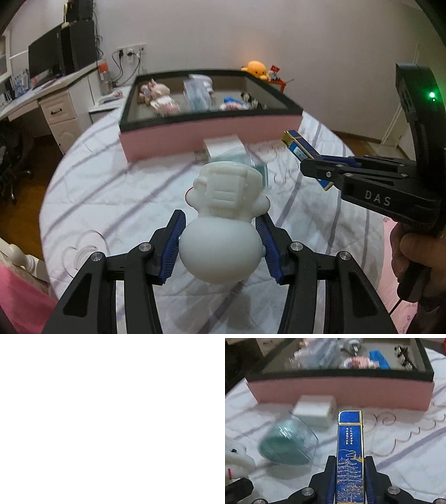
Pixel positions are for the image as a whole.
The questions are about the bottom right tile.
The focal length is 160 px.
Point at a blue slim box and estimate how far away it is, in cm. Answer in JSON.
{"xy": [350, 461], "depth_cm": 10.6}
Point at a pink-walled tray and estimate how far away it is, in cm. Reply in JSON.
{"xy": [342, 392], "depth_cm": 20.4}
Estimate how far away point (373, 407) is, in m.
0.211
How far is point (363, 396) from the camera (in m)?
0.202
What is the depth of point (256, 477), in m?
0.162
